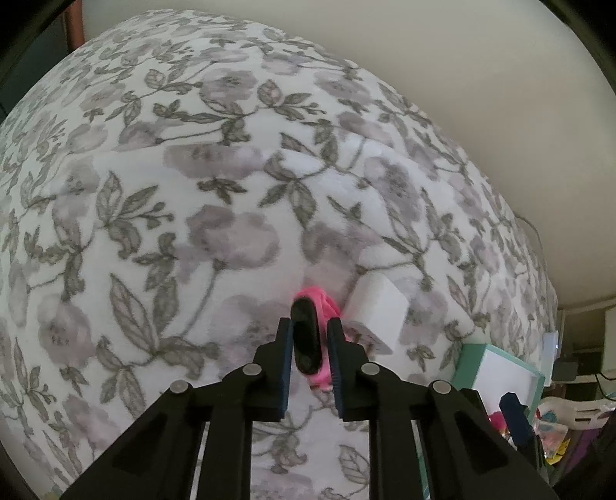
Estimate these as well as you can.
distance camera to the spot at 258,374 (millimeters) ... 74
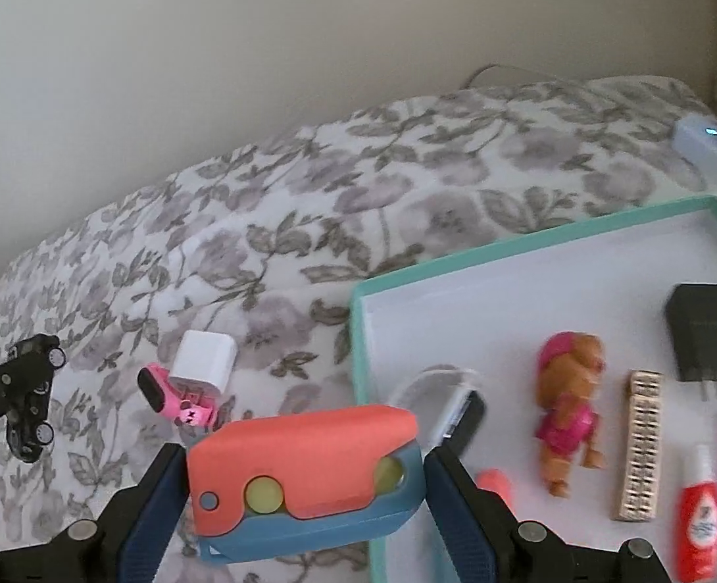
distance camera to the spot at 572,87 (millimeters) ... 361
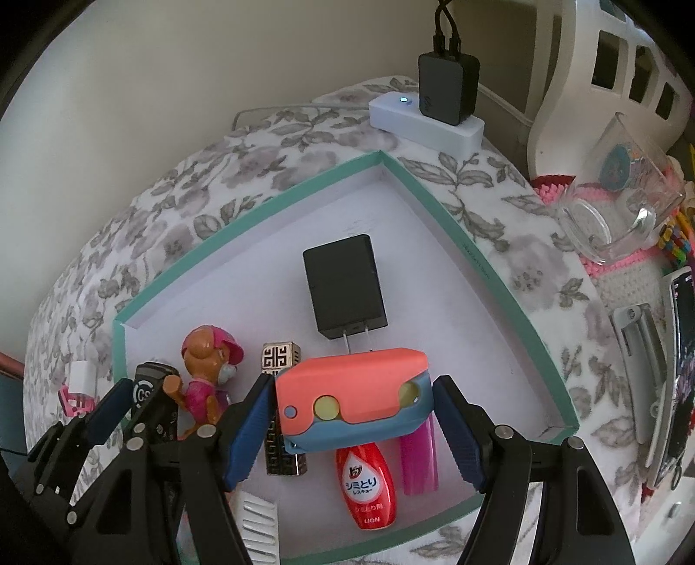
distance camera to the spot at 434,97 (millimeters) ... 168
